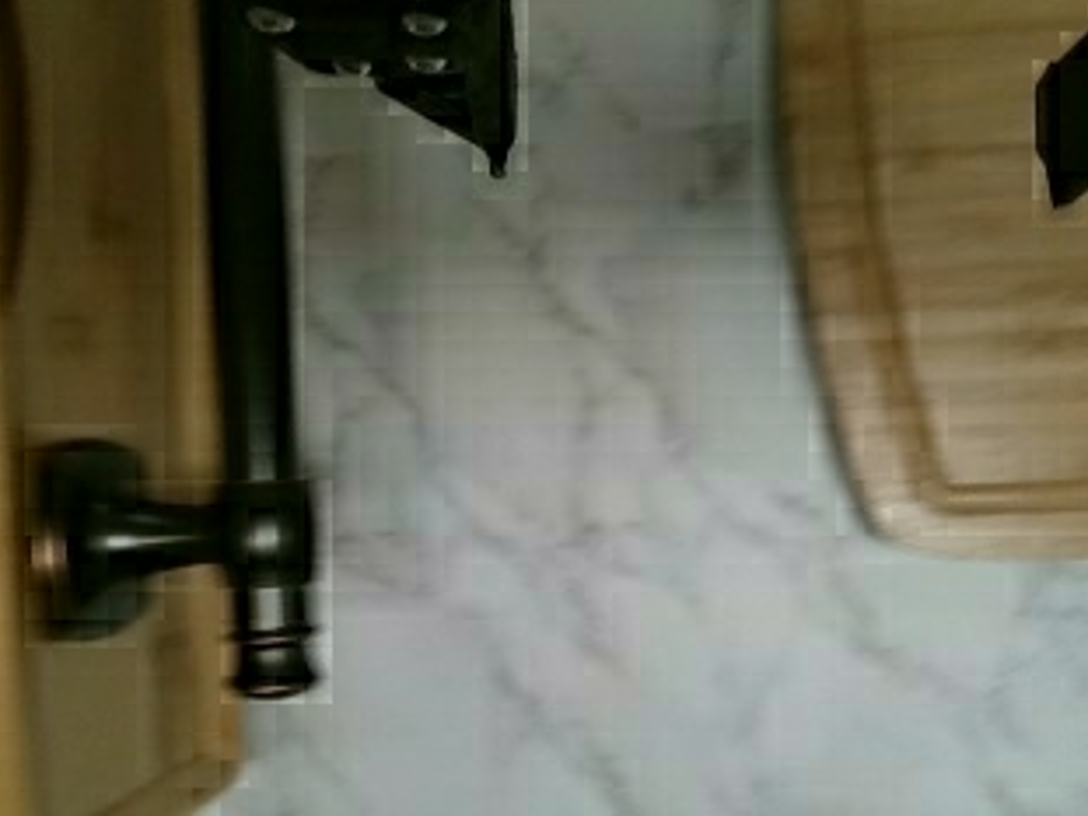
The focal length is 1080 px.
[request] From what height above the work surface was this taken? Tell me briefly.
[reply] It's 36.1 cm up.
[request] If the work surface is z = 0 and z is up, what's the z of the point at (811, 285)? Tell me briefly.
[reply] Its height is 1.5 cm.
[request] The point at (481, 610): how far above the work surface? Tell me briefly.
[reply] It's 0.0 cm up.
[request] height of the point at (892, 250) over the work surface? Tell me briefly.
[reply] It's 1.6 cm up.
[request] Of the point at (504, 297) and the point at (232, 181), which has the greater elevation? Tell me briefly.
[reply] It's the point at (232, 181).
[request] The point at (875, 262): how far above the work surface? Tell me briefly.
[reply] Its height is 1.5 cm.
